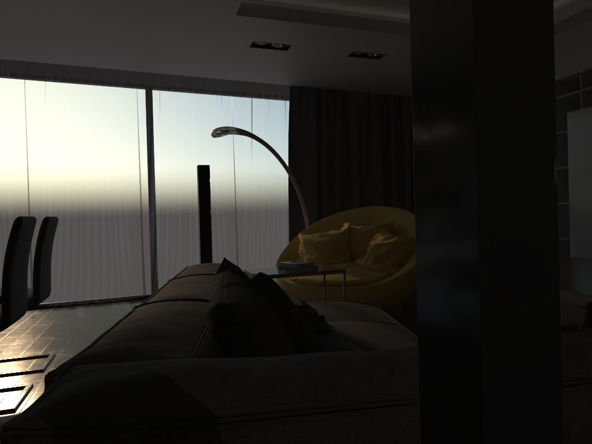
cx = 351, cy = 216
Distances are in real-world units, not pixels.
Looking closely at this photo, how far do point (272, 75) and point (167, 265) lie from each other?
2.53m

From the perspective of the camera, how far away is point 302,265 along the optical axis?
3415 mm

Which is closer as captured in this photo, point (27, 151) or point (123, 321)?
point (123, 321)

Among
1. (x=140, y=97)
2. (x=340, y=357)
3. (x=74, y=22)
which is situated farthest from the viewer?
(x=140, y=97)

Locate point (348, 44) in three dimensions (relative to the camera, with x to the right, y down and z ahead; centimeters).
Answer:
(-3, -160, 472)

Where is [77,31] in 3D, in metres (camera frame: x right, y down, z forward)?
(-2.28, -1.54, 4.22)

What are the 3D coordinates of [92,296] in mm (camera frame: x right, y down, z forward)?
(-2888, 890, 5666)

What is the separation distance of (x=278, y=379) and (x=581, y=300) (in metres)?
2.42

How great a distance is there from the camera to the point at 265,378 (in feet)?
2.55

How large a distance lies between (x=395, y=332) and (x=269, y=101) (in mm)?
4996

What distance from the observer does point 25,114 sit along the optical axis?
17.6ft

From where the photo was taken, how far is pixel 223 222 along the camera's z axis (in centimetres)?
628

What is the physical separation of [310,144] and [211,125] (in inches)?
48.5

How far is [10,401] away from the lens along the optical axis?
8.71 feet

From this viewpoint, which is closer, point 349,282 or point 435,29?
point 435,29

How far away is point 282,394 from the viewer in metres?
0.75

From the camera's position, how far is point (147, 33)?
4.31 m

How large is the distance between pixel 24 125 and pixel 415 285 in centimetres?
439

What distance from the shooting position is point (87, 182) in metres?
5.62

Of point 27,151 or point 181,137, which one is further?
point 181,137

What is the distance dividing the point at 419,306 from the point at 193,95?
619cm

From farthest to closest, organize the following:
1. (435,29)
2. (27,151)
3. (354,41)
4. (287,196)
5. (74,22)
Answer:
(287,196)
(27,151)
(354,41)
(74,22)
(435,29)

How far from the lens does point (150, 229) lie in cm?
593
